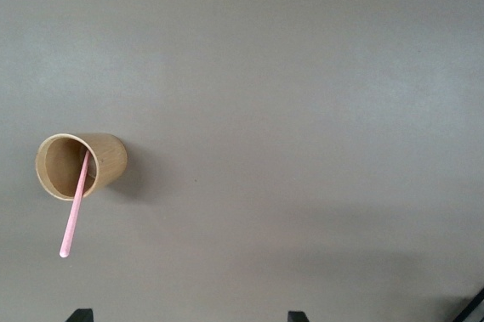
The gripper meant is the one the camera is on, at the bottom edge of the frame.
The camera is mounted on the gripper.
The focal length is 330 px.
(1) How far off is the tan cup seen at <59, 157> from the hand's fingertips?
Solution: approximately 35.9 cm
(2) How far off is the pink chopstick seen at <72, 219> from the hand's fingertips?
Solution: approximately 26.4 cm
